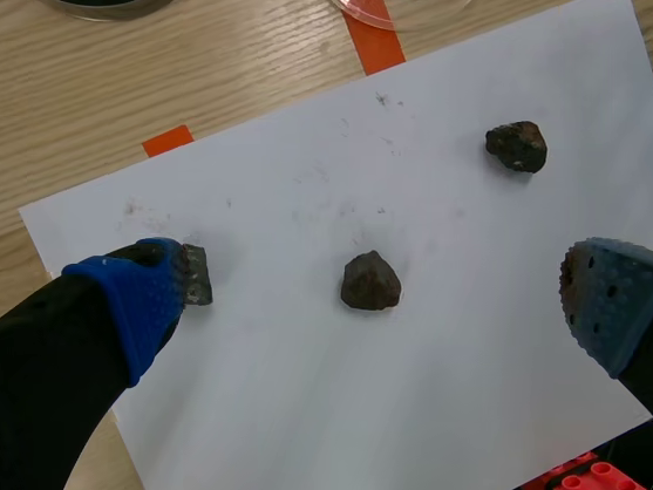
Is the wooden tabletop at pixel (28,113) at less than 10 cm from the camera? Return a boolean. False
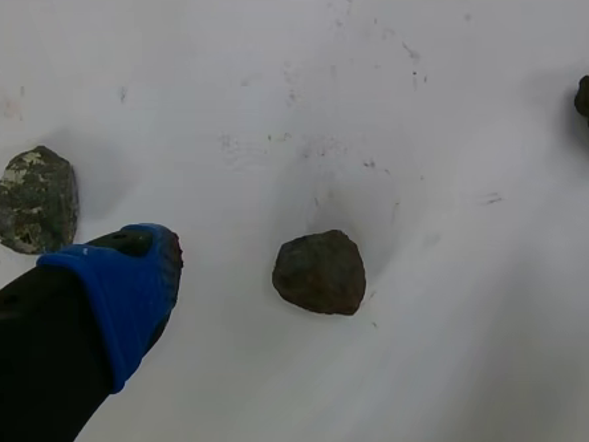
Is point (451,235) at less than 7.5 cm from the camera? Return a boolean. False
